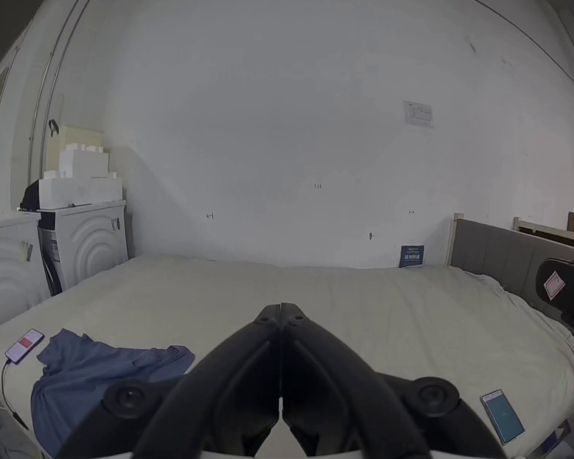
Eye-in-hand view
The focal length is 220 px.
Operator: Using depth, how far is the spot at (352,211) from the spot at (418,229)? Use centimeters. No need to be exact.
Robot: Approximately 47 centimeters.
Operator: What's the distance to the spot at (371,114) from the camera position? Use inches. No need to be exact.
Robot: Approximately 45 inches.
